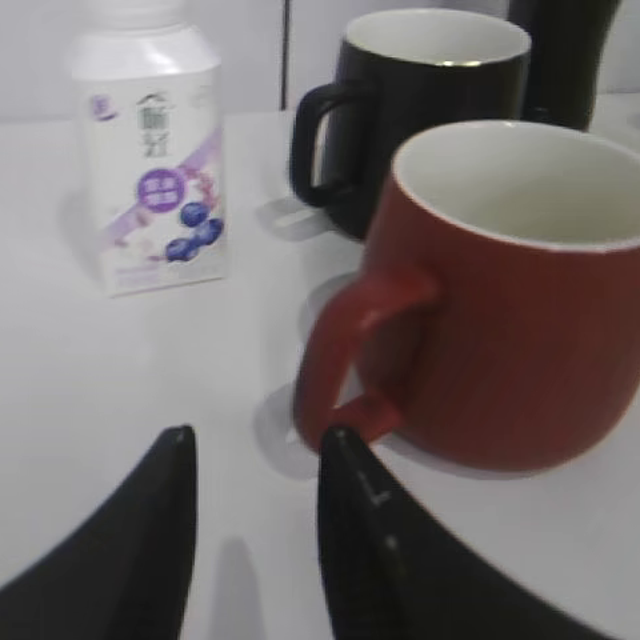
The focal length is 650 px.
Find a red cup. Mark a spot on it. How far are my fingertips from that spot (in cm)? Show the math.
Where the fingertips would meet: at (258, 490), depth ≈ 12.0 cm
Red cup: at (496, 323), depth ≈ 17.0 cm
Ahead = object depth − fingertip depth = 17.0 − 12.0 = 5.0 cm
Right of the fingertips ≈ 6.3 cm
Down from the fingertips ≈ -2.8 cm
Total distance = √(ahead² + right² + down²) = √(5.0² + 6.3² + (-2.8)²) = 8.5 cm
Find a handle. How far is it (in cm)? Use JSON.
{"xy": [371, 300], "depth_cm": 17.3}
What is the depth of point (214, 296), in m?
0.28
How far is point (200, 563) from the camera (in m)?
0.18
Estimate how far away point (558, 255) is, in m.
0.15
